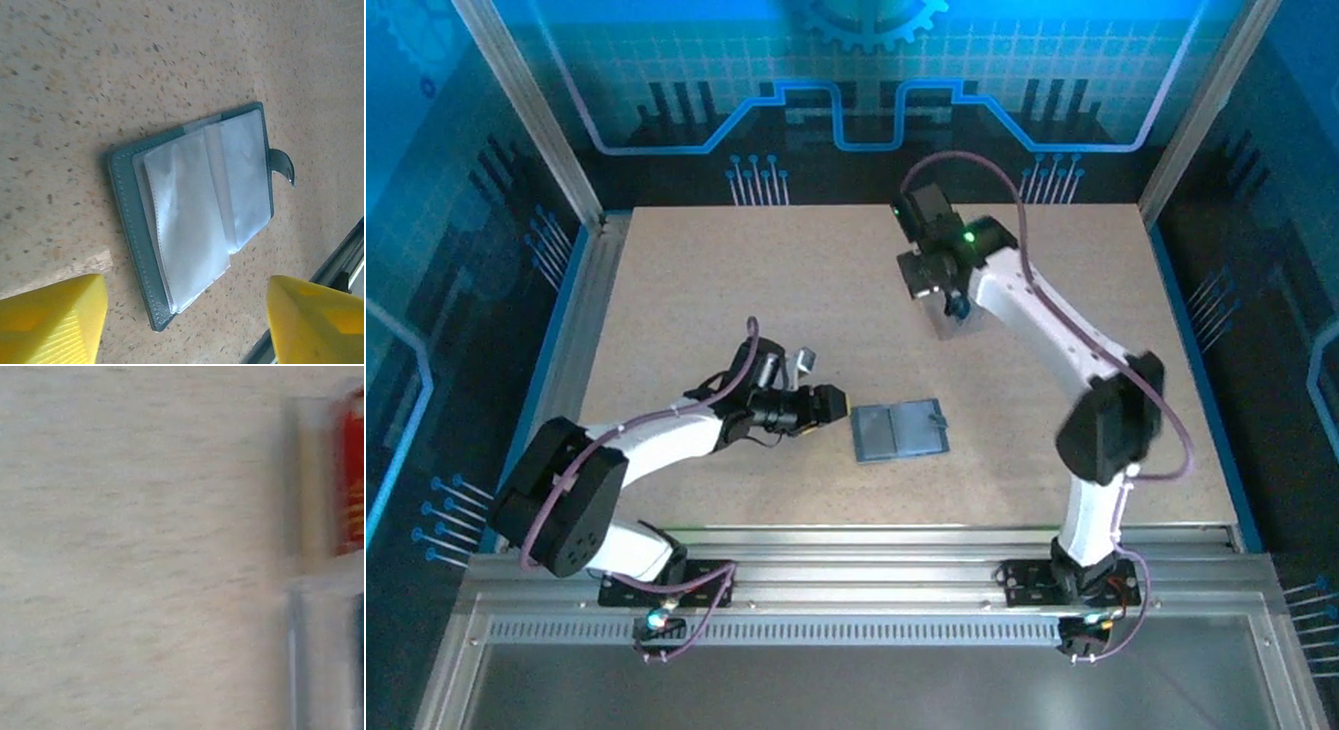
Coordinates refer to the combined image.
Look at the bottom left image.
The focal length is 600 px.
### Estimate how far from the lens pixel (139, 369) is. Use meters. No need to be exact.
roughly 0.36 m

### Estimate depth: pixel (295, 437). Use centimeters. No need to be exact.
roughly 35 cm

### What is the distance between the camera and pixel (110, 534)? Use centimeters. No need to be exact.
roughly 33 cm

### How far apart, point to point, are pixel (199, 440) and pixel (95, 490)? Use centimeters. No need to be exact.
roughly 6 cm

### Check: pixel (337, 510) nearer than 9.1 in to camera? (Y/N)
N

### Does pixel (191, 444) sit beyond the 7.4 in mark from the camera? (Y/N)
Y

